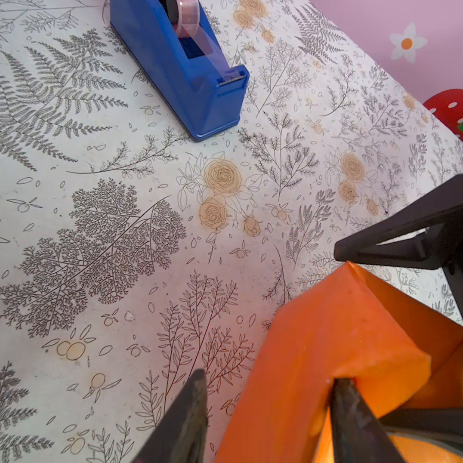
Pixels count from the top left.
Which half of the photo should I crop off to remove the blue tape dispenser, left or right? Answer: left
Panning which way, left or right, would carry the blue tape dispenser out of view before it ever reaches the centre? Answer: right
